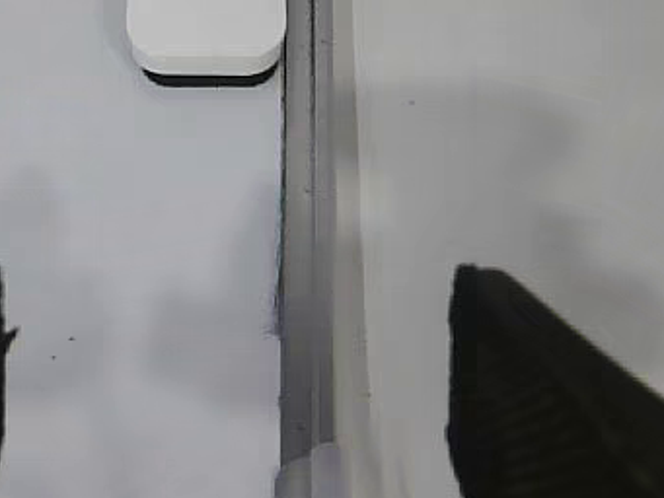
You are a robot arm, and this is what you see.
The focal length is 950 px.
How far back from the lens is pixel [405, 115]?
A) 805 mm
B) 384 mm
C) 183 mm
B)
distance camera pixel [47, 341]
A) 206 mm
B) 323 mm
B)
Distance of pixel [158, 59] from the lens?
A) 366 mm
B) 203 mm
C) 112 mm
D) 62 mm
A)
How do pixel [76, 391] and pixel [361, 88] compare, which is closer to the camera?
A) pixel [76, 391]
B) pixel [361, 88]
A)
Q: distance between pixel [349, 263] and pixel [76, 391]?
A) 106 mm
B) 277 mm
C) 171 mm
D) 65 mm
A)
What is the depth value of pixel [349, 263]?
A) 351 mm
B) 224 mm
A)
